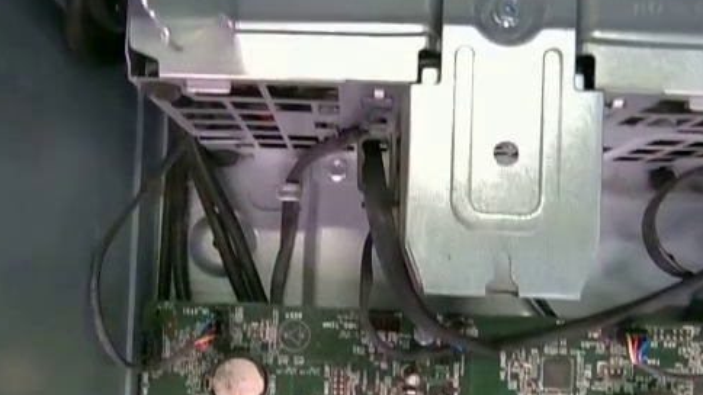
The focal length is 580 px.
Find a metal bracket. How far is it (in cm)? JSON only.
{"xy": [500, 209], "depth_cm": 14.2}
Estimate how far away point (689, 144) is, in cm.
19.6
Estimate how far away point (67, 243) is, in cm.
16.6
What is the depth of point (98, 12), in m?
0.15
